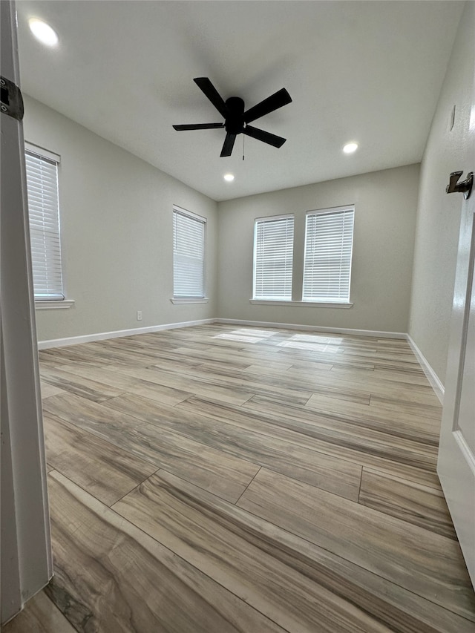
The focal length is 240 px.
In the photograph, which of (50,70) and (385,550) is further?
(50,70)

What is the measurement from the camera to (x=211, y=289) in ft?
16.1

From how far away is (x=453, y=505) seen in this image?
636mm

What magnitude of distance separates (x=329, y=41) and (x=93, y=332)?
11.4 ft

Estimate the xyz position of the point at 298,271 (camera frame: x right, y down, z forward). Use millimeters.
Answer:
(1070, -791, 4207)

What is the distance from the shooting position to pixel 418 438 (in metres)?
1.05

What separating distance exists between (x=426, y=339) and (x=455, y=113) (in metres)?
1.62

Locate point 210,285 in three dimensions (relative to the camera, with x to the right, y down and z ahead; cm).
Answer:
(-54, -63, 483)

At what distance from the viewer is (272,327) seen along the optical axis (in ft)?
14.5

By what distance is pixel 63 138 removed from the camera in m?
2.52

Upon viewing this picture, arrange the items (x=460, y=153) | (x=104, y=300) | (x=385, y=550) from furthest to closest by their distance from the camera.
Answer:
(x=104, y=300) > (x=460, y=153) > (x=385, y=550)

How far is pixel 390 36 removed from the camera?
1.71 meters

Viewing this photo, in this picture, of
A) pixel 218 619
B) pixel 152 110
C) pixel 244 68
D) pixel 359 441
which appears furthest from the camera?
pixel 152 110

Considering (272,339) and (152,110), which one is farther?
(272,339)

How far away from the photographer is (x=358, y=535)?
2.03 feet

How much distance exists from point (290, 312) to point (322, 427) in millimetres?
3303

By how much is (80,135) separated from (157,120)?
2.92 feet

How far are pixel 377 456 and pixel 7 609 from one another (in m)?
1.07

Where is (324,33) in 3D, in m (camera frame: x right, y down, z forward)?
(0.61, -1.99, 1.70)

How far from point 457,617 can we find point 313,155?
12.6ft

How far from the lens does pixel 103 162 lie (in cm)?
288

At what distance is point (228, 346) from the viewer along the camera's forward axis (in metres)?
2.81

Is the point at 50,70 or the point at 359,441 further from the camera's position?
the point at 50,70
